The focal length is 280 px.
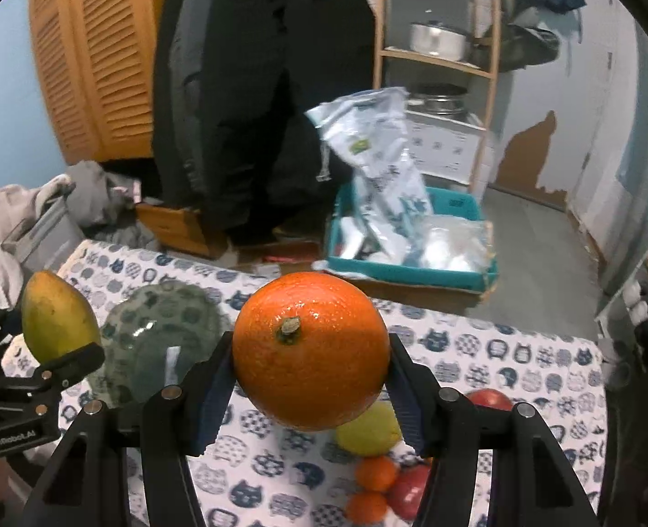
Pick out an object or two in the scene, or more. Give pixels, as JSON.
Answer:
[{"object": "glass plate", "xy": [157, 333]}]

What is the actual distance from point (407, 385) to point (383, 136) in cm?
54.7

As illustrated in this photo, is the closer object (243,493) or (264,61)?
(243,493)

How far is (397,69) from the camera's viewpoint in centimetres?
74.6

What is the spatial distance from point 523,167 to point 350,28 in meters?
1.32

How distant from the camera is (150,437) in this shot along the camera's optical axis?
52mm

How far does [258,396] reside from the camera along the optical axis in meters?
0.09

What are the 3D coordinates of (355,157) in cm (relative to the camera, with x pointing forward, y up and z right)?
(47.7, 19.0, 5.8)

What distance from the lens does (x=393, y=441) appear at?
25.2 cm

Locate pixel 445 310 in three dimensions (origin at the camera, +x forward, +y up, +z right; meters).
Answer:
(0.567, -0.101, 0.264)

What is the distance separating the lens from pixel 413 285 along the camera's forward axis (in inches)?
20.54

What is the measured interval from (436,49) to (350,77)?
243mm

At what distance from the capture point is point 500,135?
2.672 ft

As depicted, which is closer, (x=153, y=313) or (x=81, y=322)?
(x=81, y=322)

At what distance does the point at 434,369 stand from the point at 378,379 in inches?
12.29

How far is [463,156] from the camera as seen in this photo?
0.61m

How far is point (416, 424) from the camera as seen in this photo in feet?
0.23

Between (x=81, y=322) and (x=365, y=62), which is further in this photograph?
(x=365, y=62)
